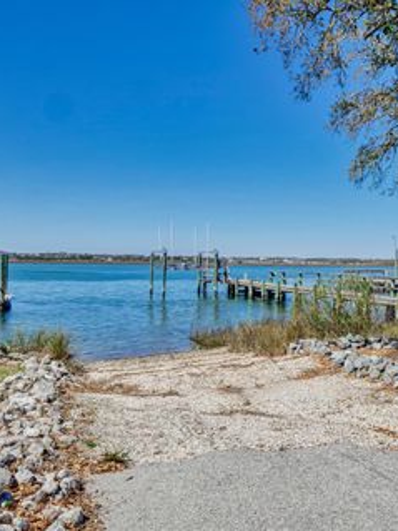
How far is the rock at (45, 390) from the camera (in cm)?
673.0
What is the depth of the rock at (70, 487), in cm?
379.8
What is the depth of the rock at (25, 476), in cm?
390.6
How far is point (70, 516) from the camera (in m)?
3.375
